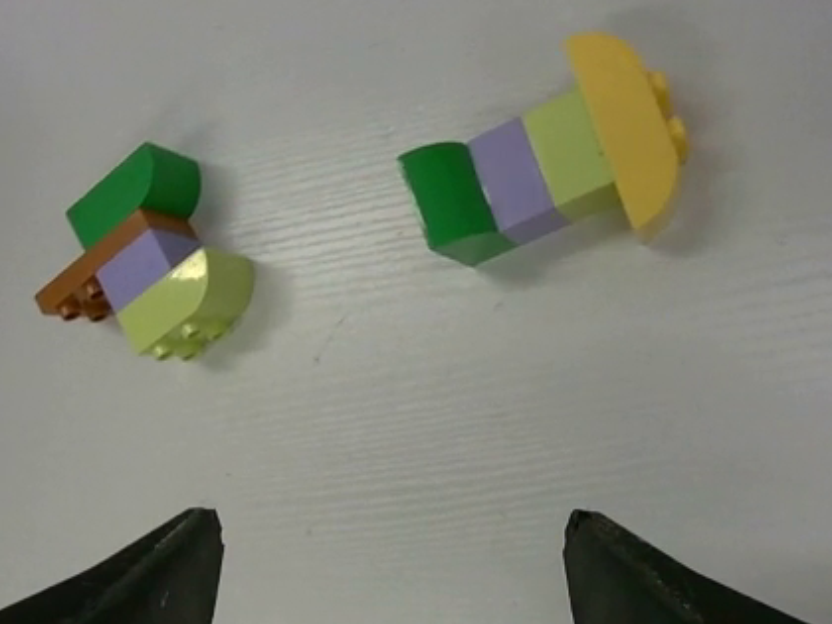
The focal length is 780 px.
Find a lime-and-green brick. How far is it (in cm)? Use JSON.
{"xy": [161, 181], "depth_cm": 29.7}
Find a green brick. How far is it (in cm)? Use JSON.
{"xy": [460, 226], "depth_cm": 24.0}
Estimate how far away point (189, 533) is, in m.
0.132
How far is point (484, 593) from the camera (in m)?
0.288
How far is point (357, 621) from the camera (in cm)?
30.8
